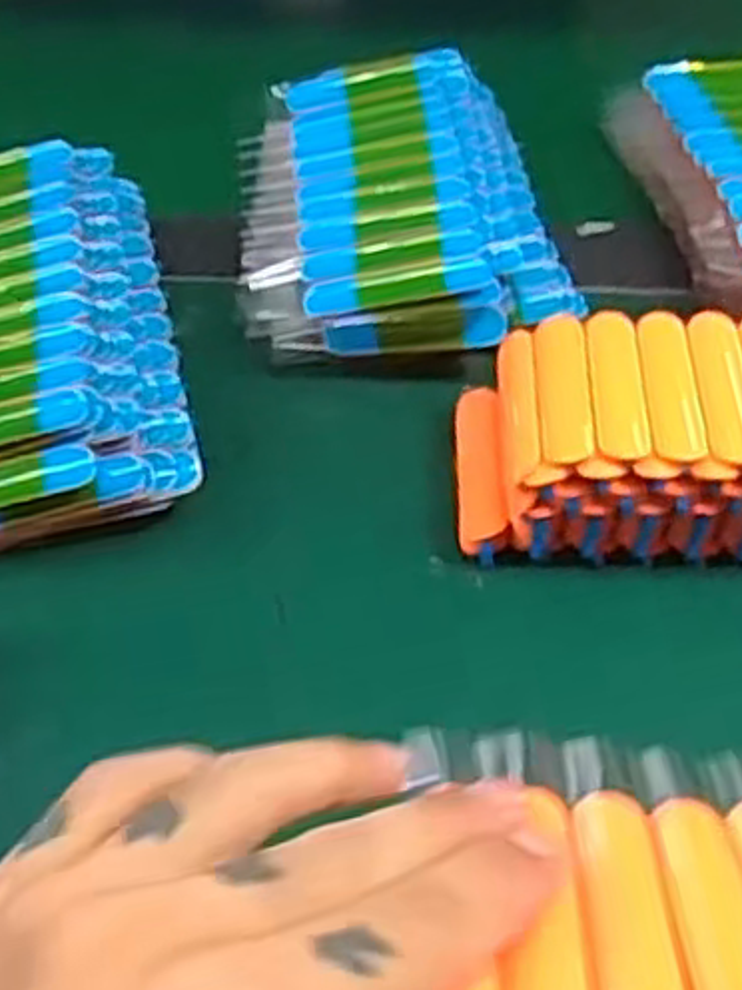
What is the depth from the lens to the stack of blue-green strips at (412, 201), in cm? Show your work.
Edges: (237, 296), (584, 296)
Real size across the line of sight ≈ 12.9 cm
Size in the image = 584 − 237 = 347 px
Focal length ≈ 1260 px
Distance = focal length × real size ÷ size in the image = 1260 × 12.9 ÷ 347 = 46.8 cm
